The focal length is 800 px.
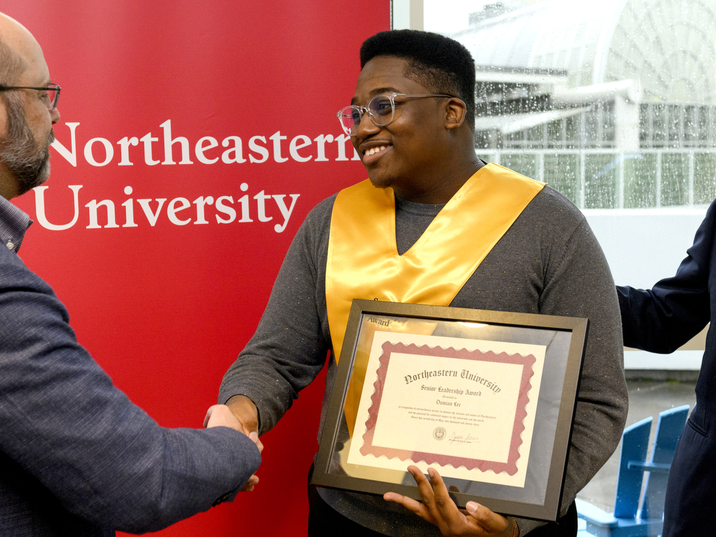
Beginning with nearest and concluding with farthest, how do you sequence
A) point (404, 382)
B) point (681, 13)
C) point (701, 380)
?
point (404, 382)
point (701, 380)
point (681, 13)

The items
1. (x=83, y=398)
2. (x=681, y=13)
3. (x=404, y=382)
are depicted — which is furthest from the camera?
(x=681, y=13)

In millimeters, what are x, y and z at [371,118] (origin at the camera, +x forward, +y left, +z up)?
(1699, -28, 319)

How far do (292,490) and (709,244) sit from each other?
1.37 meters

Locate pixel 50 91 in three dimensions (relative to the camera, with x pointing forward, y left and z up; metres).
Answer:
(1.44, 0.55, 0.31)

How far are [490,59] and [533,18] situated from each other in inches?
8.8

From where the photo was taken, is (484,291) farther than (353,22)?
No

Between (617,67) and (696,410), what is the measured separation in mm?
1448

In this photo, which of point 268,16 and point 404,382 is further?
point 268,16

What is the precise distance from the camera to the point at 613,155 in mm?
2978

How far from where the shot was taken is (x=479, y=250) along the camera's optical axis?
164 centimetres

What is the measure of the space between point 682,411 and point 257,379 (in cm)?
204

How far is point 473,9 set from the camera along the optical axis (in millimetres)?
2891

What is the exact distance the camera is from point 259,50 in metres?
2.23

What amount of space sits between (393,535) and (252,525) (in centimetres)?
83

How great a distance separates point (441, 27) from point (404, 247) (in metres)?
1.42

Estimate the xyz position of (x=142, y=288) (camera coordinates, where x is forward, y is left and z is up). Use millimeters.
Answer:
(2209, 591, -54)

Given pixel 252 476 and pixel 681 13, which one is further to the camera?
pixel 681 13

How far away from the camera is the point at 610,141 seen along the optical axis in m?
2.97

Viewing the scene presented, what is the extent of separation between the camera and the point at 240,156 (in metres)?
2.24

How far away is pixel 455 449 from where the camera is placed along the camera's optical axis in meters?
1.41

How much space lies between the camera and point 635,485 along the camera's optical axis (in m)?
3.04

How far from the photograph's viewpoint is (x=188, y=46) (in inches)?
86.1
